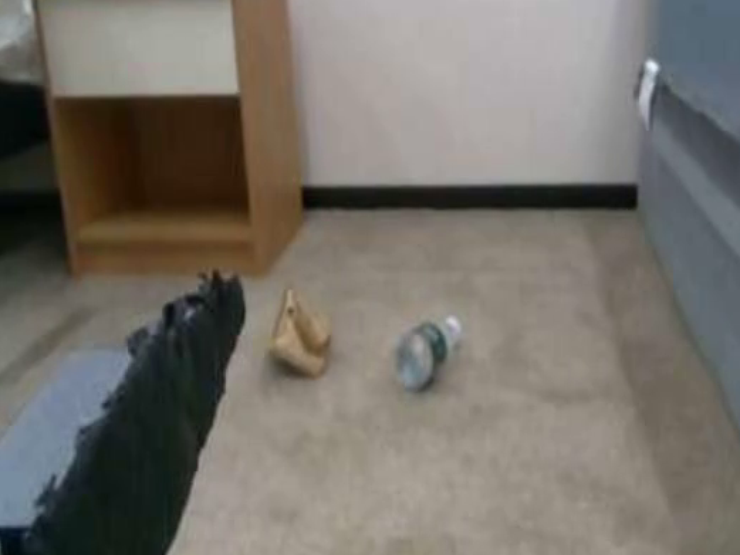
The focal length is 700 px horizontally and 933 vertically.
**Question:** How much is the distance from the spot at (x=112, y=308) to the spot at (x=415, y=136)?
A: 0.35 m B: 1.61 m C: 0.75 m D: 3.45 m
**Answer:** C

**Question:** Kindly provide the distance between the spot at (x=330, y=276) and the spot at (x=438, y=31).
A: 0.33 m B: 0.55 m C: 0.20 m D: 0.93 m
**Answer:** B

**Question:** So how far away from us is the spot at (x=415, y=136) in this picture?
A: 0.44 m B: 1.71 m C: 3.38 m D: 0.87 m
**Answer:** B

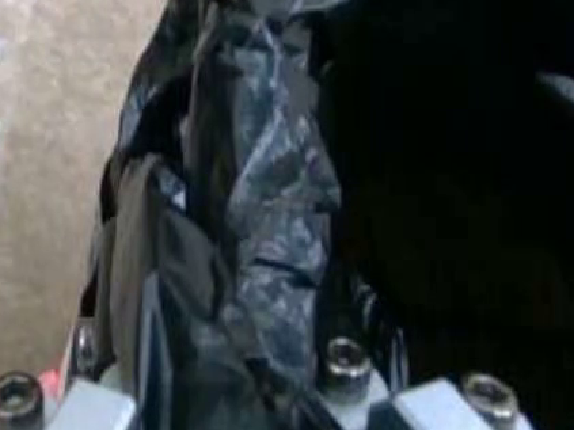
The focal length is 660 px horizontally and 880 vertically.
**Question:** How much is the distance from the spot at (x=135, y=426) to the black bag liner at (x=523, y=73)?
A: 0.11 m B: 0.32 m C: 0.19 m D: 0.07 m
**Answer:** C

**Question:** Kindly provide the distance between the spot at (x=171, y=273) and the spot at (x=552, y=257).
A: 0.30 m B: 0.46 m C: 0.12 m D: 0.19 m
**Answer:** D

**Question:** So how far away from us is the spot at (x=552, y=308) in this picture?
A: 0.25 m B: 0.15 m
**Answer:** A

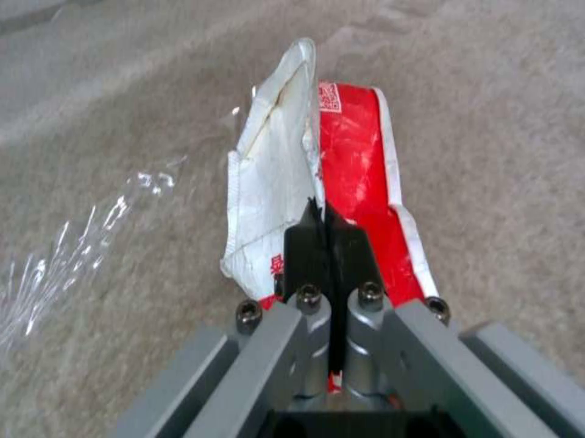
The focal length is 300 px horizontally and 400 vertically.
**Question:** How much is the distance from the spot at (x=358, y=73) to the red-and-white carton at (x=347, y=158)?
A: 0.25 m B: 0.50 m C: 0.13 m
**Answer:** C

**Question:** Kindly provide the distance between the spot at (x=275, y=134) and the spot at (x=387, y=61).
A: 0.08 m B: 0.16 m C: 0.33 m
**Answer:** B

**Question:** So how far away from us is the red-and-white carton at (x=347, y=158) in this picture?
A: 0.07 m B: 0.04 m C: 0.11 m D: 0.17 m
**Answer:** D

